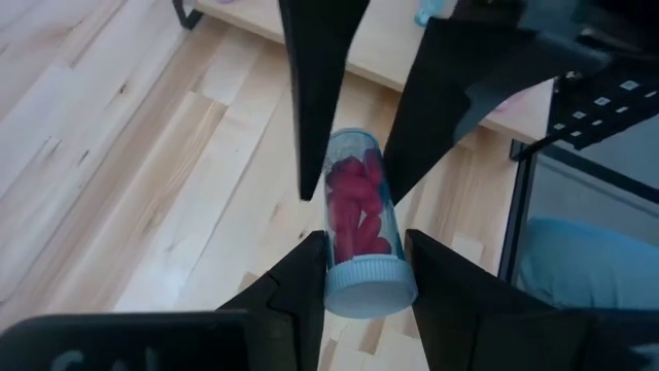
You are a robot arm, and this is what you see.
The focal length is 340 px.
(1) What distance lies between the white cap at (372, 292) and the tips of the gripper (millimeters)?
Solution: ~24 mm.
